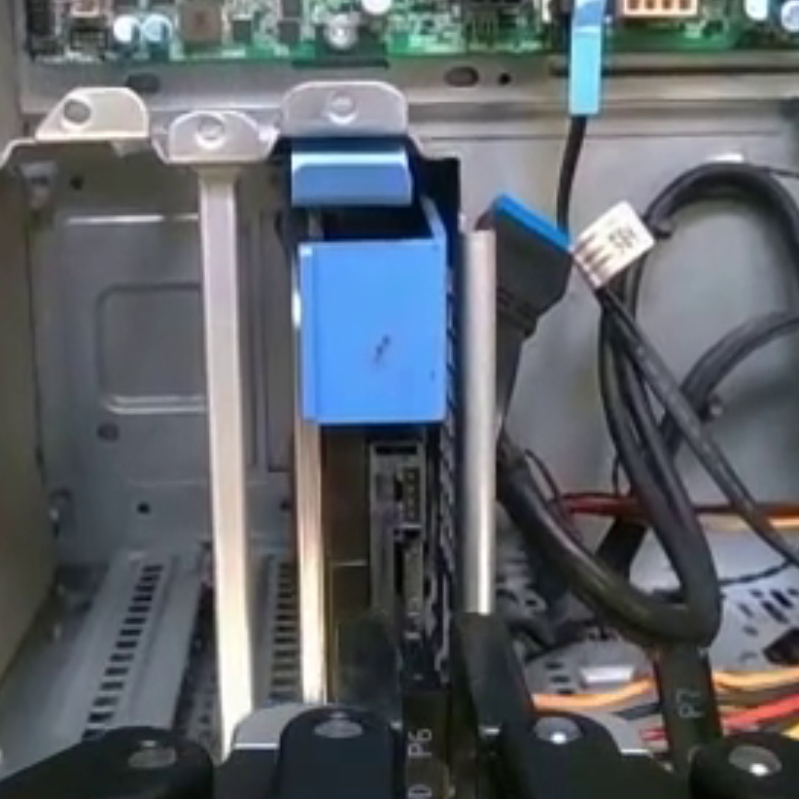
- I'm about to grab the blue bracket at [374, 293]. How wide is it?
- around 21 millimetres
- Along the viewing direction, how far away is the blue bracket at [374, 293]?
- around 165 millimetres
